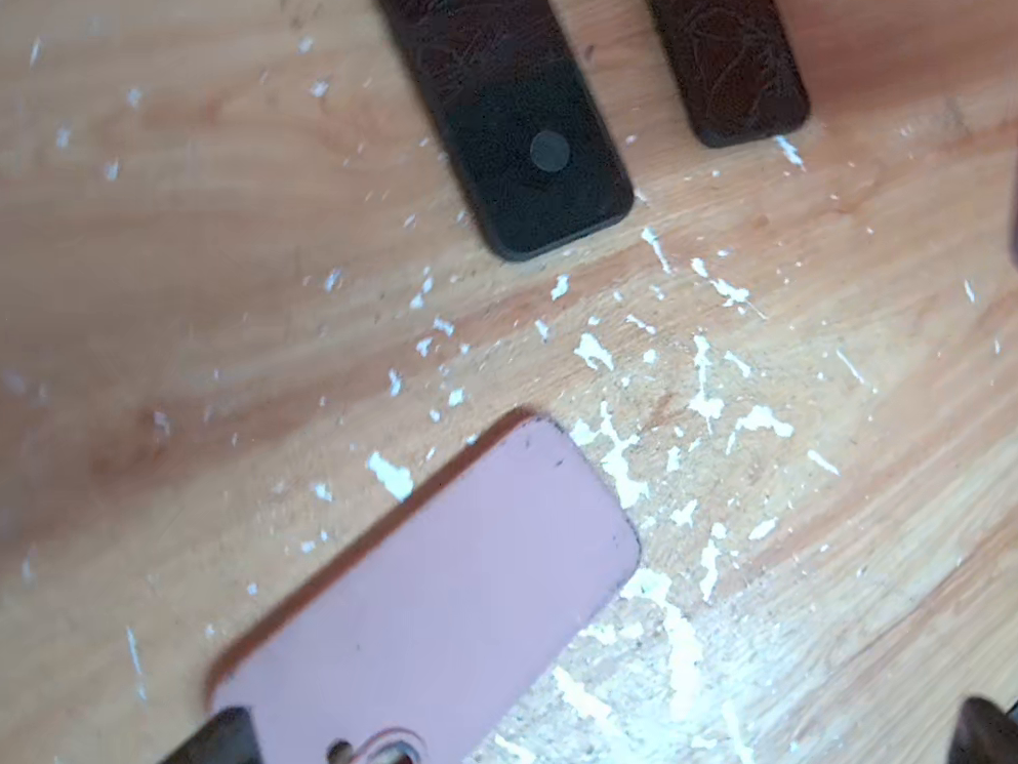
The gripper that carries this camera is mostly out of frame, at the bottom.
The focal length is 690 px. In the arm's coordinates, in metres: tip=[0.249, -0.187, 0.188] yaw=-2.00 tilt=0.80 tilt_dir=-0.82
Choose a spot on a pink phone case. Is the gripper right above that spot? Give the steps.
Pink phone case: pixel (398, 656)
Where the gripper would land: (417, 624)
Error right in the picture ≈ -0.007 m
Error up in the picture ≈ -0.010 m
Picture right, in the arm's axes = (cos(yaw), sin(yaw)) = (cos(-2.00), sin(-2.00)) = (-0.416, -0.909)
Picture up, in the arm's axes = (-sin(yaw), cos(yaw)) = (0.909, -0.416)
Move = error right × picture right + error up × picture up = -0.007 × (-0.416, -0.909) + (-0.010) × (0.909, -0.416) = (-0.006, 0.011) m
Target = tip + move = (0.249, -0.187) + (-0.006, 0.011) = (0.243, -0.176) m
Length of the move = √((-0.006)² + 0.011²) = 0.013 m
Lined up (within 0.02 m)? 0.013 < 0.02, so yes
